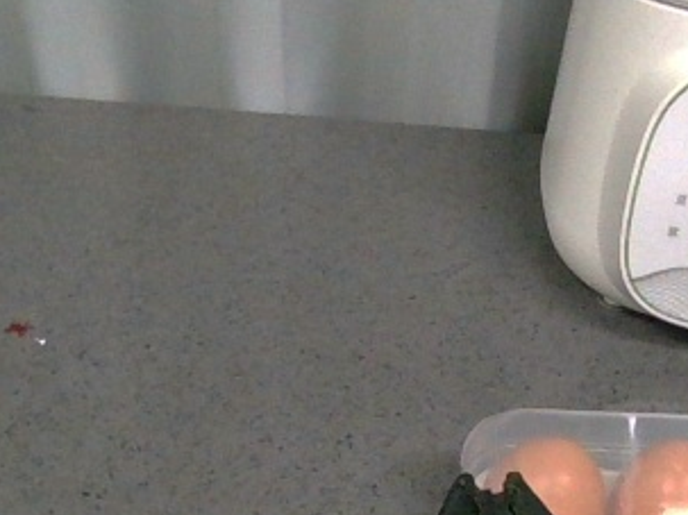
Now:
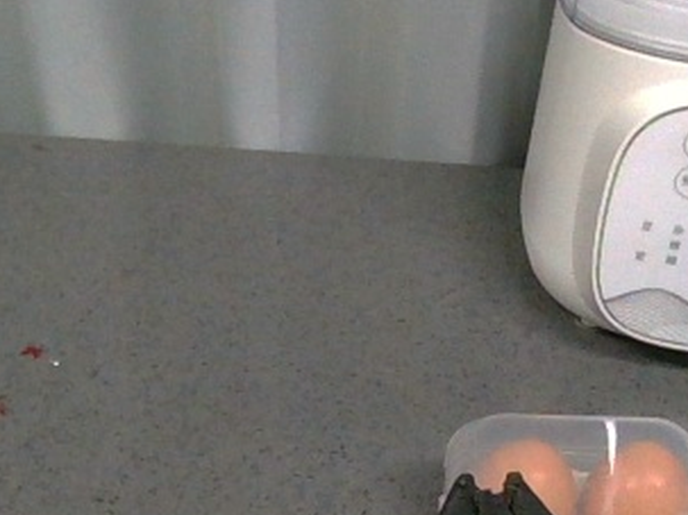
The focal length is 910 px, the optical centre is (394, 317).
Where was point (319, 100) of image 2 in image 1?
[325, 61]
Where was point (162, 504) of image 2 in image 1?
[153, 499]
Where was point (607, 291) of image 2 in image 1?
[635, 269]
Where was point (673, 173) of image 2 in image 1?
out of view
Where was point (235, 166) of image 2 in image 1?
[236, 130]
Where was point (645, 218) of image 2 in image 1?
[680, 191]
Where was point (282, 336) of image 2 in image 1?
[285, 314]
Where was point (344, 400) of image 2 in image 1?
[350, 384]
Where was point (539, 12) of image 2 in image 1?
out of view
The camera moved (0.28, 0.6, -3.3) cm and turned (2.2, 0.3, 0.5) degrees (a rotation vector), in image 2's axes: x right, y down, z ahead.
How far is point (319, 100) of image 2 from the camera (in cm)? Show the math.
Match in image 1: (325, 61)
Lens distortion: small
Without the rotation = (325, 61) rotated by (-2.2, -0.3, -0.5) degrees = (319, 99)
Shift in y = 99 - 100 = -1 px, too small to triangulate
Depth ≈ 69.8 cm
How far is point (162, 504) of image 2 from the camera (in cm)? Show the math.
Match in image 1: (153, 499)
Lens distortion: small
Without the rotation = (153, 499) rotated by (-2.2, -0.3, -0.5) degrees = (148, 538)
Shift in y = 538 - 504 = 34 px
Pixels from centre = 538 - 317 = 221 px
Depth = (focal length · move down - pixels from centre · move ahead) / shift = (910 · 0.6 - 221 · (-3.3)) / 34 = (546 - (-729.3)) / 34 = 1275.3 / 34 = 37.5 cm
